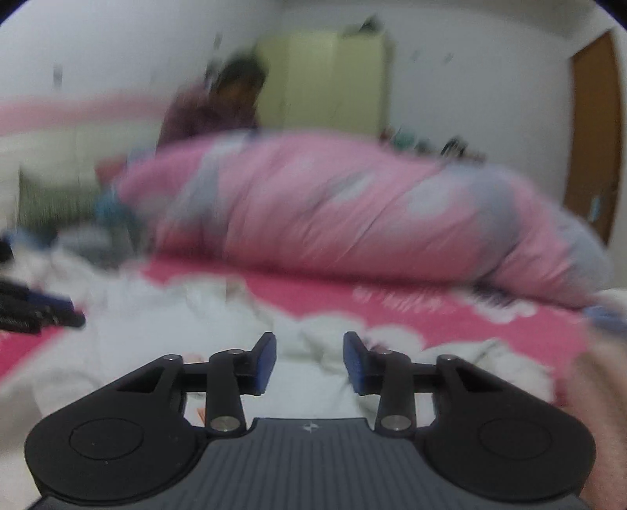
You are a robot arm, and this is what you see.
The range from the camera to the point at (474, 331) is 43.9 cm.
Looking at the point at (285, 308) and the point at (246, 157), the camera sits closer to the point at (285, 308).
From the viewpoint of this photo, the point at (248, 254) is 57.8 cm away.
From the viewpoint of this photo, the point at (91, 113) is 89.3 cm away.
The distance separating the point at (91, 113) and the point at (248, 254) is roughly 114.1 cm.
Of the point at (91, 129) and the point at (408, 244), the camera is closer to the point at (408, 244).
